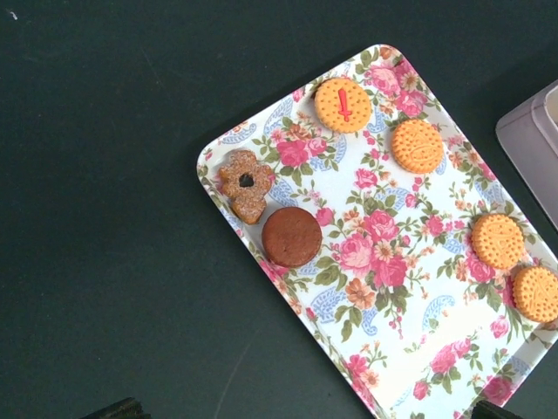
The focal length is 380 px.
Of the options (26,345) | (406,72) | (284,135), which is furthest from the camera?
(406,72)

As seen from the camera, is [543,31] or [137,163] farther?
[543,31]

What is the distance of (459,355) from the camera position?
296 millimetres

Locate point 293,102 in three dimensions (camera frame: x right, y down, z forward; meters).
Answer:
(0.012, -0.086, 0.308)

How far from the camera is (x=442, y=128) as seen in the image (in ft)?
1.090

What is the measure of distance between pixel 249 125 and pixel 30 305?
0.626 ft

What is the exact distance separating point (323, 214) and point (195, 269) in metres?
0.105

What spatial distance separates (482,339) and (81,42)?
0.396 m

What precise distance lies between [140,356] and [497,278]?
291 mm

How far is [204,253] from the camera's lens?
0.920 ft

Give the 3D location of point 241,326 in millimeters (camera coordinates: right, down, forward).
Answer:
(-27, 84, 274)

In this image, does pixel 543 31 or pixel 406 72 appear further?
pixel 543 31

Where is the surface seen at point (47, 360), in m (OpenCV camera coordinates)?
(-0.147, 0.096, 0.250)

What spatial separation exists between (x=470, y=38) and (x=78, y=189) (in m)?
0.383

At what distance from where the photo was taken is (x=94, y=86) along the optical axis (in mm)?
293

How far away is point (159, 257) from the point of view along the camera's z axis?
0.275m

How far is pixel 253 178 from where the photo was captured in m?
0.287

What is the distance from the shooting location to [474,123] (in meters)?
0.349

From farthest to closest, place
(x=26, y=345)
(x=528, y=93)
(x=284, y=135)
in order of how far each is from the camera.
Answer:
(x=528, y=93)
(x=284, y=135)
(x=26, y=345)

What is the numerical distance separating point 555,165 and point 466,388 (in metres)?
0.204

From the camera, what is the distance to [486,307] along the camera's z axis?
1.013 ft

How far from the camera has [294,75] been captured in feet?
1.066
